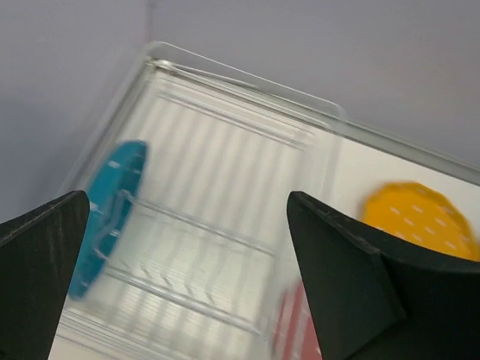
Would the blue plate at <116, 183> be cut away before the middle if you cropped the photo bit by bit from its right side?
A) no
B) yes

A) no

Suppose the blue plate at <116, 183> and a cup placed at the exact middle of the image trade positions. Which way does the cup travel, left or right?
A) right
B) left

B) left

